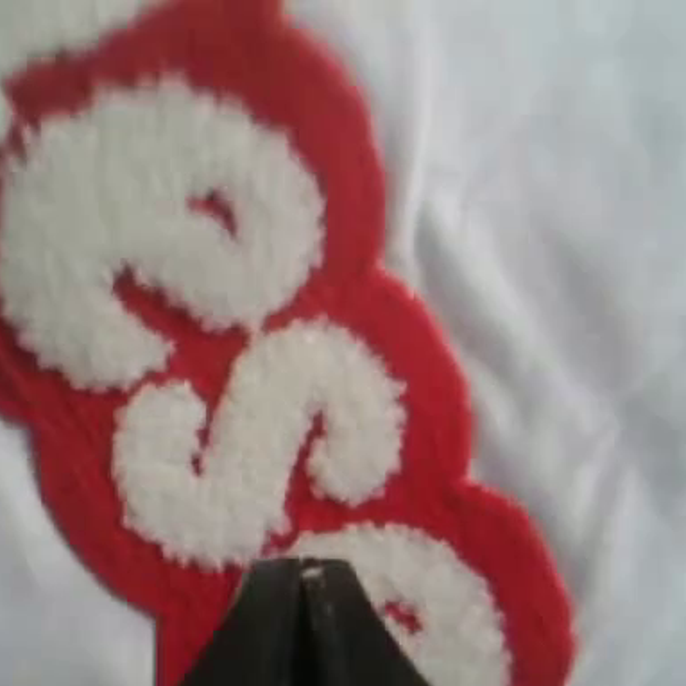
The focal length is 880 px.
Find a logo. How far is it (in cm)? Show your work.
Position in the image: (210, 359)
Edge pixels: (32, 443), (383, 238)
Size in pixels = √((383 − 32)² + (443 − 238)²) = 406 px
Real size ≈ 7.3 cm
Depth = focal length × real size / size in pixels = 880 × 7.3 / 406 = 15.8 cm
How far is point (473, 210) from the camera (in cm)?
16.3
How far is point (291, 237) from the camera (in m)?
0.16
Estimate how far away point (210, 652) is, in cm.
9.0
